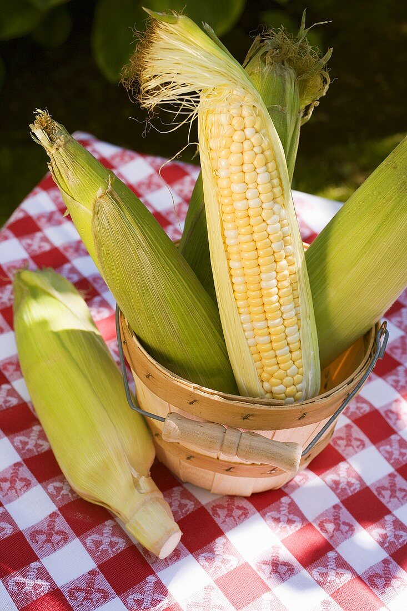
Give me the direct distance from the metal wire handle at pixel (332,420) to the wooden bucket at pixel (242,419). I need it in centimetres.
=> 6.4 cm
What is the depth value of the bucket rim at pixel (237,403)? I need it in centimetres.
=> 51.9 cm
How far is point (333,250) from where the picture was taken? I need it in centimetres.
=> 57.6 cm
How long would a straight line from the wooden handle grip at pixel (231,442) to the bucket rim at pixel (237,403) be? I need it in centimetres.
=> 2.3 cm
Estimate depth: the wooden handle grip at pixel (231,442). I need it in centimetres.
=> 51.6 cm
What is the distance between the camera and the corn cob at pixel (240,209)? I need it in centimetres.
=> 52.6 cm
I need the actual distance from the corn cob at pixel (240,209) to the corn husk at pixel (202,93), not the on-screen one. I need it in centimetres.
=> 7.1 cm
